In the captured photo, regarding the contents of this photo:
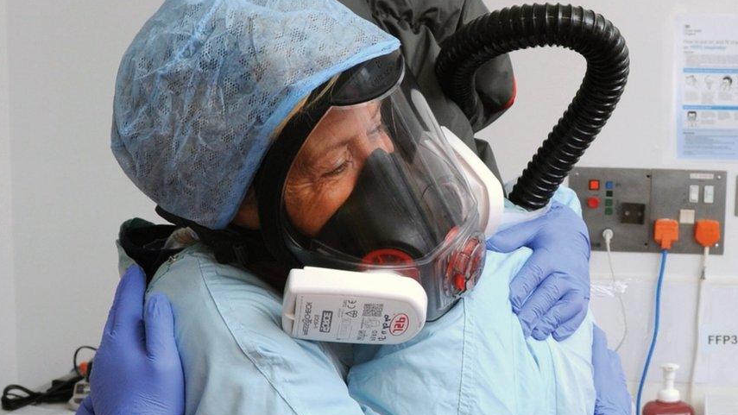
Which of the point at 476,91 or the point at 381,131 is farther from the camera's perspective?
the point at 476,91

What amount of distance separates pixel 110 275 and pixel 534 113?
1.10 m

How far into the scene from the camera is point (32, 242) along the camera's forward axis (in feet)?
7.01

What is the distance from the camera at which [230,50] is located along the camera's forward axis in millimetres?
836

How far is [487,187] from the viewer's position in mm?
998

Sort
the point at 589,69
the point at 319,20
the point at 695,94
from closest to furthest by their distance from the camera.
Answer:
the point at 319,20 → the point at 589,69 → the point at 695,94

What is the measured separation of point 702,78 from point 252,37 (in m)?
1.46

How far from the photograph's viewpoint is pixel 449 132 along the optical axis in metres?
1.06

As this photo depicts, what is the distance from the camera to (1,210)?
2.09 metres

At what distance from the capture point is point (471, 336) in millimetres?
904

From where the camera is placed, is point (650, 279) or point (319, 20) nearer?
point (319, 20)

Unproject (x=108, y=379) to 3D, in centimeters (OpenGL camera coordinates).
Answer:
(-28, -19, -93)

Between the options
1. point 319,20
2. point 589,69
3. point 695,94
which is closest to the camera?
point 319,20

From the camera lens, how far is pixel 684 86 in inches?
78.0

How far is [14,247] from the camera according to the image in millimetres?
2147

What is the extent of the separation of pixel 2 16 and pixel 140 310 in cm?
139

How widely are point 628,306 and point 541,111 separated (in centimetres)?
51

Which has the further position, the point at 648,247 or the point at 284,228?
the point at 648,247

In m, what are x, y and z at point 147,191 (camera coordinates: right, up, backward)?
(-0.24, 0.02, -0.94)

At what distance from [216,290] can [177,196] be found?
0.11 m

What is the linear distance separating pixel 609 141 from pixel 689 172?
0.20m

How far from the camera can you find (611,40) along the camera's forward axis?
1.02 metres

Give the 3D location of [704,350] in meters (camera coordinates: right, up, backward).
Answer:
(0.79, -0.34, -2.01)
